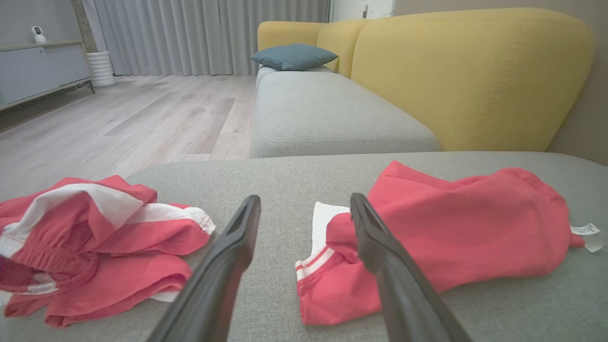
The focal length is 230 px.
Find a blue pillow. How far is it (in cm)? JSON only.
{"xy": [294, 56], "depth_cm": 157.2}
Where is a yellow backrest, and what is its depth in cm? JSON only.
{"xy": [465, 80], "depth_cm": 63.9}
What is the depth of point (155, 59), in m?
3.176
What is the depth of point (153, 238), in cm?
23.3
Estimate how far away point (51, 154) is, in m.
1.206
